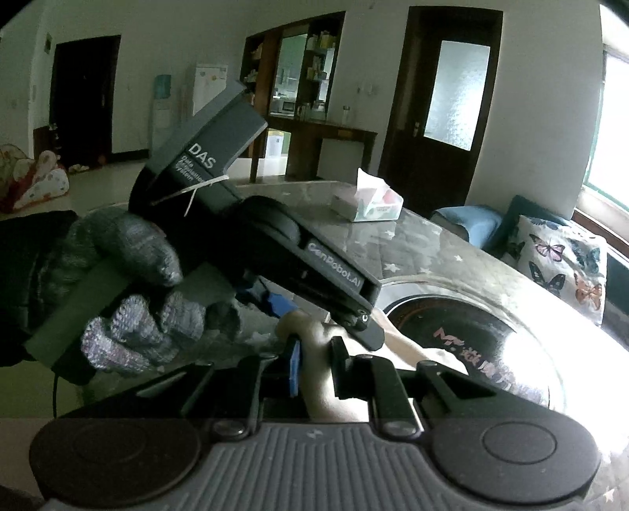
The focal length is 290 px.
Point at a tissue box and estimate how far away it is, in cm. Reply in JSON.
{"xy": [370, 201], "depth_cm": 54.7}
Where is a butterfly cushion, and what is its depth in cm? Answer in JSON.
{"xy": [564, 260], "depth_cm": 108.3}
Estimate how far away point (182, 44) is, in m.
3.03
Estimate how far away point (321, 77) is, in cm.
287.1
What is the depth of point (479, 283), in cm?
43.4
